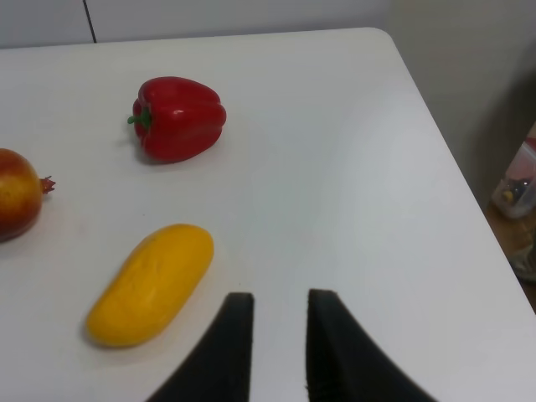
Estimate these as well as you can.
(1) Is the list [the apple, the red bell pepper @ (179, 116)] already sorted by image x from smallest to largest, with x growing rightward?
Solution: yes
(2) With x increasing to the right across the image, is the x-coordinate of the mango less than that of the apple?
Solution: no
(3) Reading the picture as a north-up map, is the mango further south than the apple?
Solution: yes
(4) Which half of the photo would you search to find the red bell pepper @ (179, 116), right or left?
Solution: left
